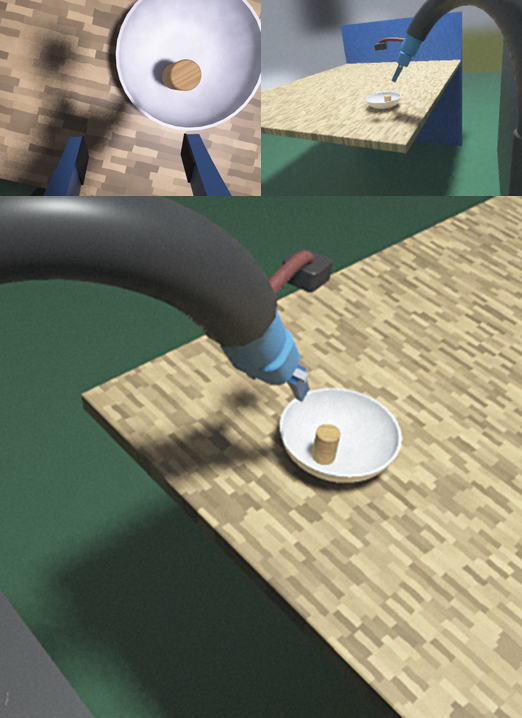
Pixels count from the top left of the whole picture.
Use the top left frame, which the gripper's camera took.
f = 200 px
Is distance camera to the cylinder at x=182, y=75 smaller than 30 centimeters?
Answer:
Yes
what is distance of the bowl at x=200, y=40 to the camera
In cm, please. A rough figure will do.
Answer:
Around 23 centimeters
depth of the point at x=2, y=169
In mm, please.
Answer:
Around 245 millimeters
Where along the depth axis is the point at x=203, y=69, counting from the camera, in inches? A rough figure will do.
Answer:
Around 9 inches
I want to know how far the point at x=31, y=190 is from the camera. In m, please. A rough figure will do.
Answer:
Around 1.11 meters
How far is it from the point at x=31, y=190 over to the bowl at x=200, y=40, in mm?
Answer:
Around 1223 millimeters
